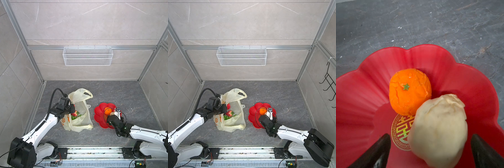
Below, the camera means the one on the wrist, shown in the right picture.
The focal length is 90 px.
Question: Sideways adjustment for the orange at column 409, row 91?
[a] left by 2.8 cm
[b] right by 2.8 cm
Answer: a

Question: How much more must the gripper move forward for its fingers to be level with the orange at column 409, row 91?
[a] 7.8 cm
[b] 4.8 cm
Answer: b

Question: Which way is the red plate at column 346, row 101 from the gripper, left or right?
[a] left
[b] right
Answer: a

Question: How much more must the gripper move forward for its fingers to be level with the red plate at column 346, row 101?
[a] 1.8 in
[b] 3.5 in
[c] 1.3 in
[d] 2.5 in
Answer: d

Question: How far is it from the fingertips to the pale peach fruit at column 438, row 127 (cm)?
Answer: 1.2 cm.

